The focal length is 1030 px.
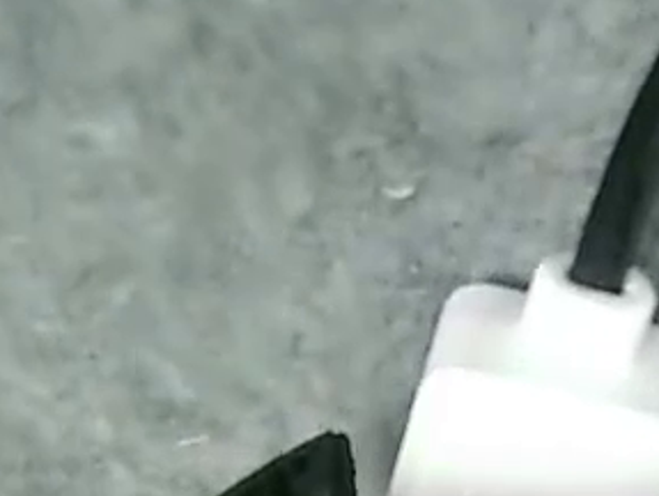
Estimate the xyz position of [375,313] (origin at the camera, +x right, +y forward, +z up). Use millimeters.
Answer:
(5, 116, -7)

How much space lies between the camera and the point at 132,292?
0.12m

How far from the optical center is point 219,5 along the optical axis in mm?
102

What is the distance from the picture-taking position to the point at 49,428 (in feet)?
0.46

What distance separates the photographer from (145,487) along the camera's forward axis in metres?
0.14

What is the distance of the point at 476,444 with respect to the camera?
0.326 feet

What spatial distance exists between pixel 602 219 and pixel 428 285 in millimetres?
24

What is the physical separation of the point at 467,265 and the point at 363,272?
0.01 meters

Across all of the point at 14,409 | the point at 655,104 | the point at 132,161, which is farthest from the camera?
the point at 14,409

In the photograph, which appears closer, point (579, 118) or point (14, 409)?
point (579, 118)

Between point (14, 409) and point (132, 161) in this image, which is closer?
point (132, 161)

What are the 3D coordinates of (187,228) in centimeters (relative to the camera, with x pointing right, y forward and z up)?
(-1.6, 11.7, 0.2)

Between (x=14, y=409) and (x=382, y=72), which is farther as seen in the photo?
(x=14, y=409)

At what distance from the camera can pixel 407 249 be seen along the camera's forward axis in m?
0.11

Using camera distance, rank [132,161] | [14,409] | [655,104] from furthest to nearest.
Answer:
[14,409] → [132,161] → [655,104]

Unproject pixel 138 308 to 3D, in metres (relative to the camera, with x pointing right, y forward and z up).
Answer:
(-0.022, 0.125, -0.007)

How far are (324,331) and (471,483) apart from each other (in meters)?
0.03

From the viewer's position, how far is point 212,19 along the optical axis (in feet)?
0.34

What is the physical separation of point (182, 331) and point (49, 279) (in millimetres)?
17

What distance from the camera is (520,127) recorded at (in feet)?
0.33

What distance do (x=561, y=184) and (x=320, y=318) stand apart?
0.03m

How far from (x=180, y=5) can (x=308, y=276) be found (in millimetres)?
31

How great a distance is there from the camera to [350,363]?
121mm
